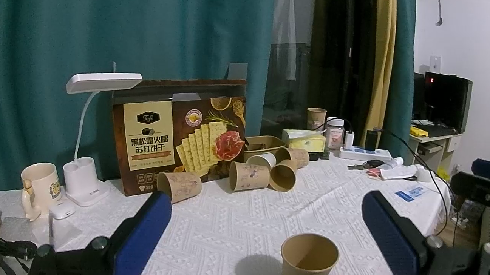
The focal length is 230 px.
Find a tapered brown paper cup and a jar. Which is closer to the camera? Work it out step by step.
Tapered brown paper cup: at (309, 255), depth: about 29.4 cm
Jar: at (334, 134), depth: about 85.3 cm
Comparison: 29.4 < 85.3
Answer: tapered brown paper cup
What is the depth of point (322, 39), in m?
1.42
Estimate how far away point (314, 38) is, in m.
1.46
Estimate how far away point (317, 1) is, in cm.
139.5
